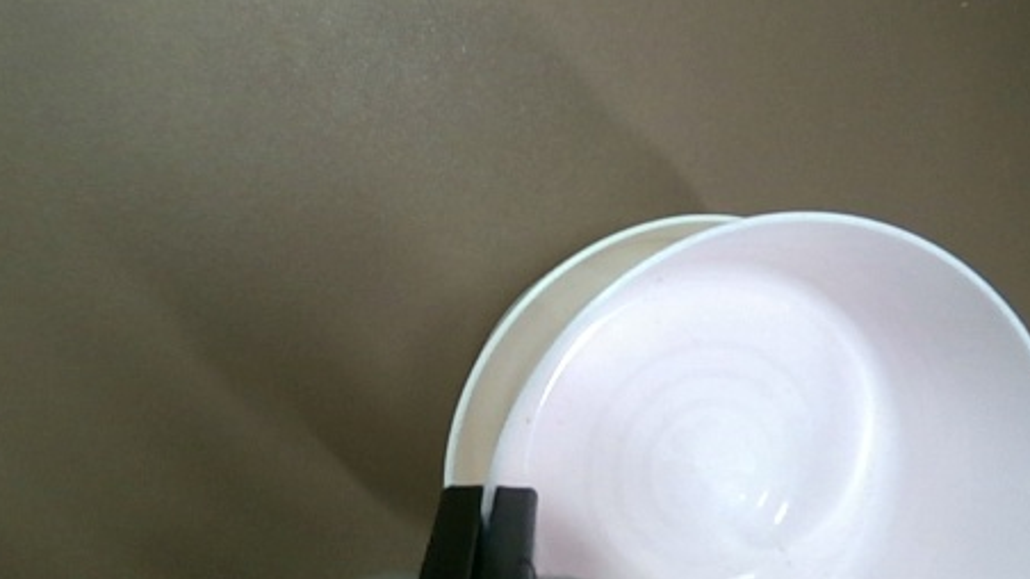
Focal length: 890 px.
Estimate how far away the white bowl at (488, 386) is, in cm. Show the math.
Physical size ≈ 8.4 cm
Edge pixels: (447, 447), (667, 219)
Size in pixels = √((667 − 447)² + (447 − 219)²) = 317 px
Depth = focal length × physical size ÷ size in pixels = 890 × 8.4 ÷ 317 = 23.6 cm
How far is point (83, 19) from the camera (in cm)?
20.6
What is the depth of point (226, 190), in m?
0.216
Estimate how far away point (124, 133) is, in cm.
21.0
